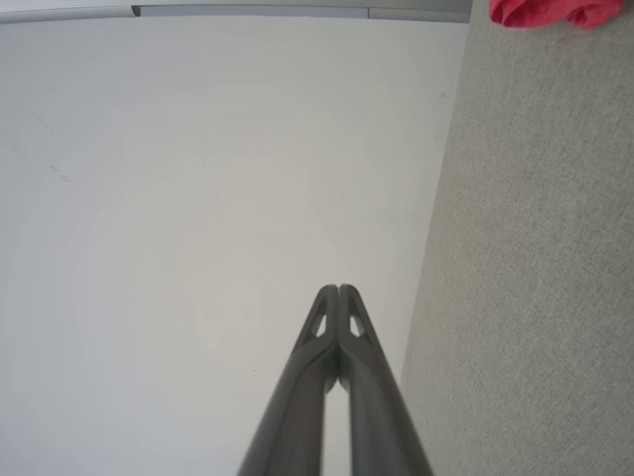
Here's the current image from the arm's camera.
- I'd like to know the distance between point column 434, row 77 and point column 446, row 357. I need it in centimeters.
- roughly 42.0 cm
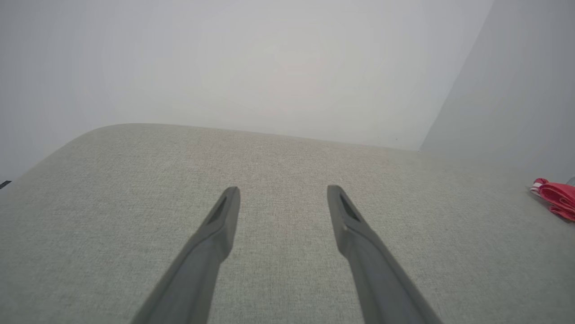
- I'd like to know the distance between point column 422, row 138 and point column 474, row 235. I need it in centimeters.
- roughly 52.0 cm
